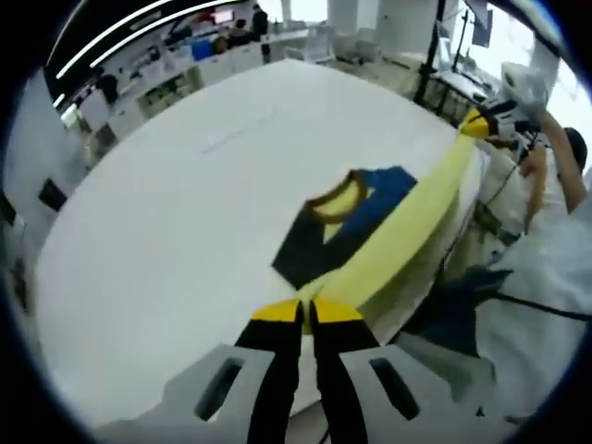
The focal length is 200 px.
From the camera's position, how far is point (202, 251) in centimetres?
31.1

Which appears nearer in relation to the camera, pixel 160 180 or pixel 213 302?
pixel 213 302

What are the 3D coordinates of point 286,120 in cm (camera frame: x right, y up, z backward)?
(-5.0, 27.2, -50.3)

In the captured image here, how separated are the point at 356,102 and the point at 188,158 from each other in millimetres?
550

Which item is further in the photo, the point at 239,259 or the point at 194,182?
the point at 194,182

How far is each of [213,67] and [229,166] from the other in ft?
6.82

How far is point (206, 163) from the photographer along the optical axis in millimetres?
430

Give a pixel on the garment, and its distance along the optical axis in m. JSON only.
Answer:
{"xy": [337, 230], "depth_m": 0.317}

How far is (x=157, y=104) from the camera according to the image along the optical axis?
2541 mm

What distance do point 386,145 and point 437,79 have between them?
0.49m

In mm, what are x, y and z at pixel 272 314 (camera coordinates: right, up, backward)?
(-17, -50, -94)

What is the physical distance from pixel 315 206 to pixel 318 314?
0.850ft

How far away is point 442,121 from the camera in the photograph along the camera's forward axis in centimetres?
52.0

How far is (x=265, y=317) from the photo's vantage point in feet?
0.29

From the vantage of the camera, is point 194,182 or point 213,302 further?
point 194,182

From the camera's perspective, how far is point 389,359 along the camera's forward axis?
5.4 cm

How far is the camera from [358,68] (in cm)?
272.6

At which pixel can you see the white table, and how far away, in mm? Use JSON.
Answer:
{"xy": [166, 213], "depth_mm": 358}

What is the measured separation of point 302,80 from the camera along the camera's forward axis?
687 mm
